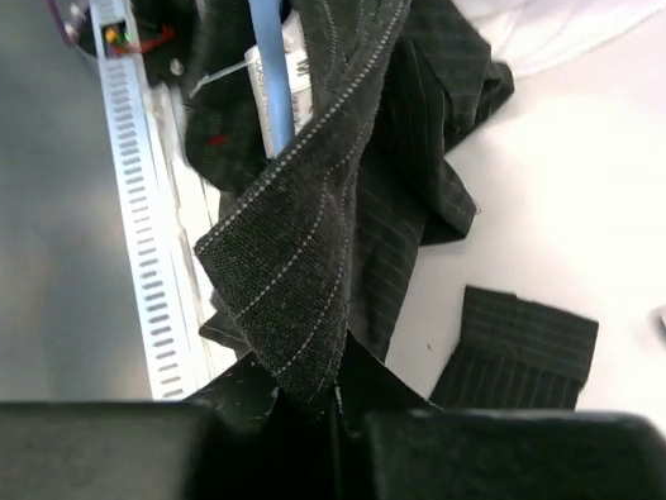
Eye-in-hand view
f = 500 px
**Work out which of pixel <370, 396> and pixel <570, 180> is closer to the camera.**
pixel <370, 396>

**I wonder if pixel <484, 344> is further away from the camera than pixel <128, 152>. Write 1 for yes and 0 for no.**
0

**Depth to pixel <52, 18>, please. Report lengths in centimetres. Number only.**
55.3

**What is the true 3D distance from pixel <138, 355> to pixel <52, 18>? Report lengths in centimetres. Number only.**
40.7

**If I'm looking through this camera, how far away is pixel <138, 355>? Report lengths in centimetres. Number only.**
43.3

**Need depth of pixel <656, 301> from the camera. Report lengths in centimetres. Number only.**
44.2

**What distance is there between pixel <656, 301> and pixel <370, 396>? Report lengths in centimetres. Number only.**
45.9

